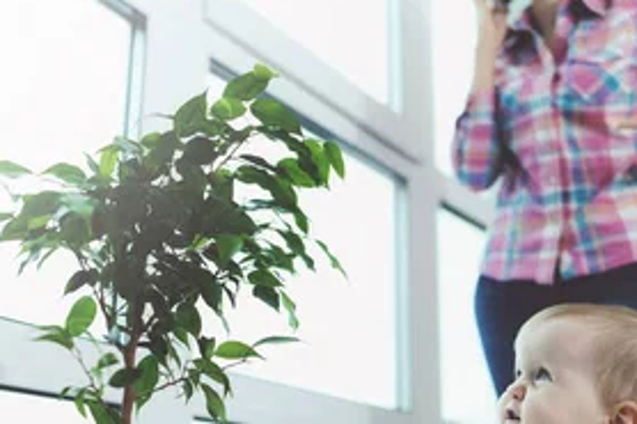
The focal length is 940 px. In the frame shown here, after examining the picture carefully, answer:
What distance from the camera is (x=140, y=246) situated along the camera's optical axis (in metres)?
0.77

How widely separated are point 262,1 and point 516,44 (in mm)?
508

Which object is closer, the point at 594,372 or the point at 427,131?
the point at 594,372

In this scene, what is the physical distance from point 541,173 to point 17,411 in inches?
38.9

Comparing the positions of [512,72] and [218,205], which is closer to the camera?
[218,205]

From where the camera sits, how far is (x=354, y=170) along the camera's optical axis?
70.9 inches

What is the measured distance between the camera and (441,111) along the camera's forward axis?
2216 millimetres

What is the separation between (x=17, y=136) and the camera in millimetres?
1162

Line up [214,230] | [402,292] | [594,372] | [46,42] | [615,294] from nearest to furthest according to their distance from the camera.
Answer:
1. [214,230]
2. [594,372]
3. [46,42]
4. [615,294]
5. [402,292]

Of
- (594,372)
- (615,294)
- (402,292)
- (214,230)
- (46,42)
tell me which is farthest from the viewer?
(402,292)

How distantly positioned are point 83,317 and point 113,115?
1.80 feet

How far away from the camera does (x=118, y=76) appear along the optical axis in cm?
128

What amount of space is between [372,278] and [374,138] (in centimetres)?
27

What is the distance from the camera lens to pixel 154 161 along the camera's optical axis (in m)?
0.77

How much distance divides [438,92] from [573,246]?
2.42ft

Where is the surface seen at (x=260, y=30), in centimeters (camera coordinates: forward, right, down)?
(147, -9, -28)

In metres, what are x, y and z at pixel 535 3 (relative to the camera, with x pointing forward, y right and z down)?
(1.85, 0.42, -0.40)

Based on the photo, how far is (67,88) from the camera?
1.23m

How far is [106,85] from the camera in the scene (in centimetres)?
127

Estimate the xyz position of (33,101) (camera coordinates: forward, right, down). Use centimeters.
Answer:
(119, -36, -14)

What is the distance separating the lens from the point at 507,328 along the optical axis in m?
1.62

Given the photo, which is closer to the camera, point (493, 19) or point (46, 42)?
point (46, 42)
